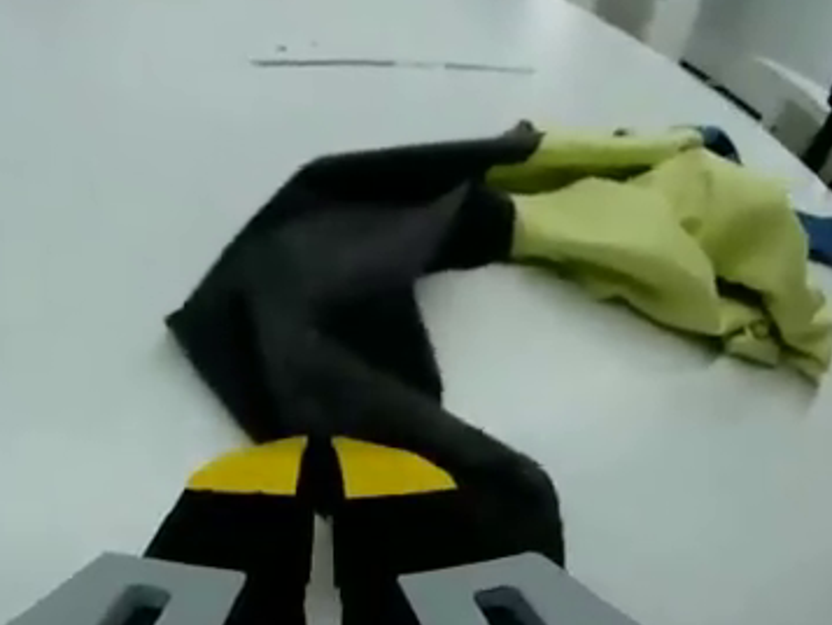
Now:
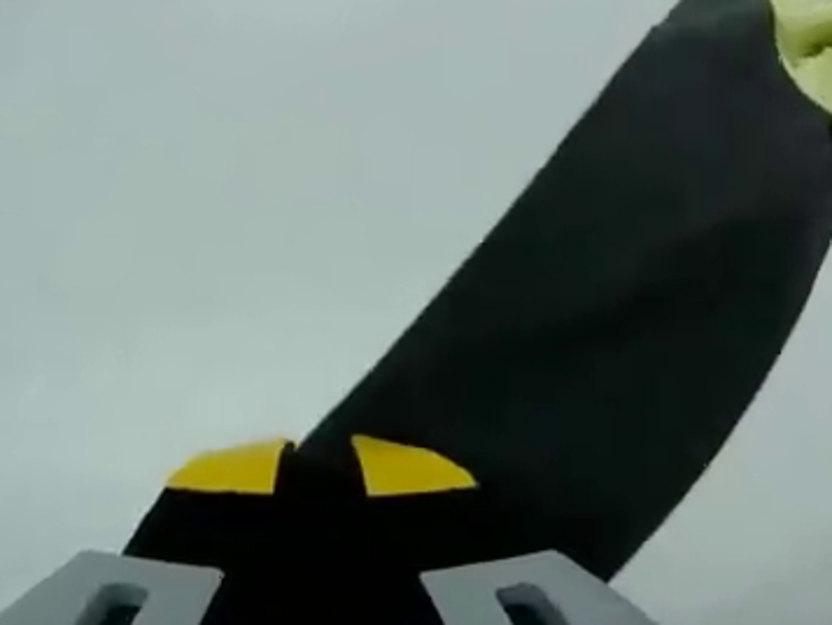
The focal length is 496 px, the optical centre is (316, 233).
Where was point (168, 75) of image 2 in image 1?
out of view
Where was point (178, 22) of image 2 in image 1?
out of view
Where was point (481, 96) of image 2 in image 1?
[142, 234]
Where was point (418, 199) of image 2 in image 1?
[37, 318]
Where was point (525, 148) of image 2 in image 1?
[149, 290]
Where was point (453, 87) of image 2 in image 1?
[125, 221]
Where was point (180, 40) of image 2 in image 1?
out of view
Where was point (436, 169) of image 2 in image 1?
[65, 295]
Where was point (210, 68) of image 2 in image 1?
out of view
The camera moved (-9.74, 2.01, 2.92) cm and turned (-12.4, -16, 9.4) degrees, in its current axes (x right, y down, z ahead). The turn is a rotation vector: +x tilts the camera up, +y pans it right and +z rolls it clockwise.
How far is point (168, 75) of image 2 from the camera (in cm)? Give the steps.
Same point in image 1: out of view, so can't triangulate
Depth ≈ 29.0 cm
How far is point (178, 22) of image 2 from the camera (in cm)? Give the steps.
Same point in image 1: out of view, so can't triangulate
Depth ≈ 34.1 cm
